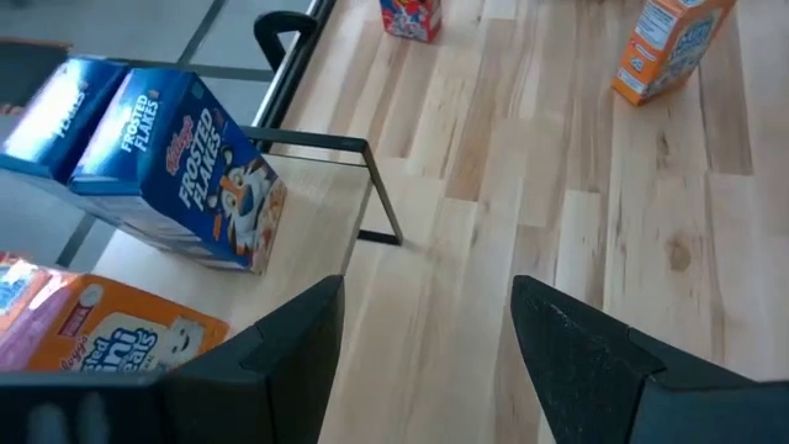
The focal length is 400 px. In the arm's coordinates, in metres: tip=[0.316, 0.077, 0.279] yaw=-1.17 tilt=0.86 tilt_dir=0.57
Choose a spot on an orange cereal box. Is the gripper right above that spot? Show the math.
Orange cereal box: at (83, 324)
Where the gripper would land: (471, 396)
Gap right in the image ≈ -0.152 m
Gap up in the image ≈ 0.007 m
Image right, in the arm's axes = (cos(yaw), sin(yaw)) = (cos(-1.17), sin(-1.17)) = (0.390, -0.921)
Image up, in the arm's axes = (-sin(yaw), cos(yaw)) = (0.921, 0.390)
Move = gap right × image right + gap up × image up = -0.152 × (0.390, -0.921) + 0.007 × (0.921, 0.390) = (-0.053, 0.143) m
Target = tip + move = (0.316, 0.077) + (-0.053, 0.143) = (0.263, 0.220) m
Distance to move = √((-0.053)² + 0.143²) = 0.153 m
Lined up (within 0.02 m)? 0.153 ≥ 0.02, so no
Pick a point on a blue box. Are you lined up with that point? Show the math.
Blue box: at (174, 172)
Where the gripper would land: (471, 396)
Gap right in the image ≈ -0.128 m
Gap up in the image ≈ 0.080 m
Image right, in the arm's axes = (cos(yaw), sin(yaw)) = (cos(-1.17), sin(-1.17)) = (0.390, -0.921)
Image up, in the arm's axes = (-sin(yaw), cos(yaw)) = (0.921, 0.390)
Move = gap right × image right + gap up × image up = -0.128 × (0.390, -0.921) + 0.080 × (0.921, 0.390) = (0.024, 0.149) m
Target = tip + move = (0.316, 0.077) + (0.024, 0.149) = (0.340, 0.226) m
Distance to move = √(0.024² + 0.149²) = 0.151 m
Lined up (within 0.02 m)? 0.151 ≥ 0.02, so no
